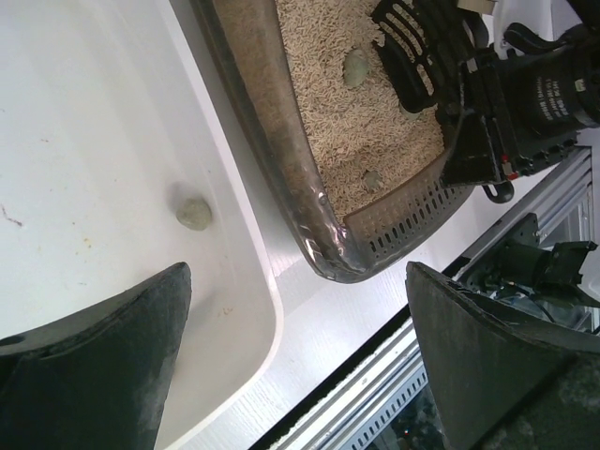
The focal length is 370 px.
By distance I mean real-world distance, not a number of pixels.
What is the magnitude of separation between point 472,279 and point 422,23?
37.9 cm

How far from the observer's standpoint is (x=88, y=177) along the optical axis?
275 mm

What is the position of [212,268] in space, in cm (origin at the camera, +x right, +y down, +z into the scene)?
(-8.3, 3.9, 33.6)

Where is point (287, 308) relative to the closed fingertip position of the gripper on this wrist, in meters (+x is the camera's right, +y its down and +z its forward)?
(-0.015, 0.071, 0.246)

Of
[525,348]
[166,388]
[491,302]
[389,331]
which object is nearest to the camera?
[525,348]

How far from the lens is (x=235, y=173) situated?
9.99 inches

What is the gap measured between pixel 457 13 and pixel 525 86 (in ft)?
0.32

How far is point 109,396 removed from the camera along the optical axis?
8.6 centimetres

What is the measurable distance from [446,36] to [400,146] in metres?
0.12

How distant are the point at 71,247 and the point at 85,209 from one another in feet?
0.10

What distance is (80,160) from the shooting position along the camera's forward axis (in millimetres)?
270

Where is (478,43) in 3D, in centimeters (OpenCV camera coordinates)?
(14.1, -14.6, 29.0)

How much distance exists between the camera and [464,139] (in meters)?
0.30

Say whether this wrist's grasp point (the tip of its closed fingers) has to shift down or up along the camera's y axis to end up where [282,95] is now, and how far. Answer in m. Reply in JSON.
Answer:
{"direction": "up", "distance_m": 0.107}

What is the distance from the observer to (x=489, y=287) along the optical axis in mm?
575

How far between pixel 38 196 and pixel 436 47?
1.134 feet

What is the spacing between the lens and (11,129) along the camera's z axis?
0.807 feet

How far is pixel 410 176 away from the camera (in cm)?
40.7

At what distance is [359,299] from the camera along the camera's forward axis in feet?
1.48

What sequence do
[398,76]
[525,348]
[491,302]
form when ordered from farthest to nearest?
[398,76] > [491,302] > [525,348]

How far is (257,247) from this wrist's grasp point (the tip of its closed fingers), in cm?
12.7

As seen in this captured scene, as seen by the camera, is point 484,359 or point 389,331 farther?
point 389,331

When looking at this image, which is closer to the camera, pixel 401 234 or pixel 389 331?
pixel 401 234

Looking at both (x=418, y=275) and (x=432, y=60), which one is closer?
(x=418, y=275)

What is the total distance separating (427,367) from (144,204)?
0.25 meters

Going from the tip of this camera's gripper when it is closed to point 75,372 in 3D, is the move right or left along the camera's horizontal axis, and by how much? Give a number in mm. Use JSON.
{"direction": "left", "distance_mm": 44}

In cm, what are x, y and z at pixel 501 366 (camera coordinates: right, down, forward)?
(4.3, 3.0, 7.8)
